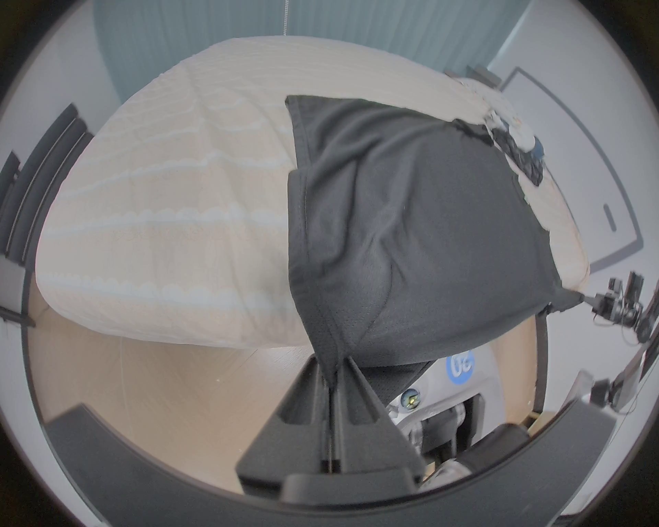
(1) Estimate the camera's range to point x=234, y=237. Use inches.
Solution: 5.7 inches
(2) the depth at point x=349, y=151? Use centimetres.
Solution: 19.5 centimetres
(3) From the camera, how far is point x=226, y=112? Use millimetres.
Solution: 202 millimetres
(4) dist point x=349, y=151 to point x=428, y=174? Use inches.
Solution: 4.7 inches
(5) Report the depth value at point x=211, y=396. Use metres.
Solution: 0.423 metres
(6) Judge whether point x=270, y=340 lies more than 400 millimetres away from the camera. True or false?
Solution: False
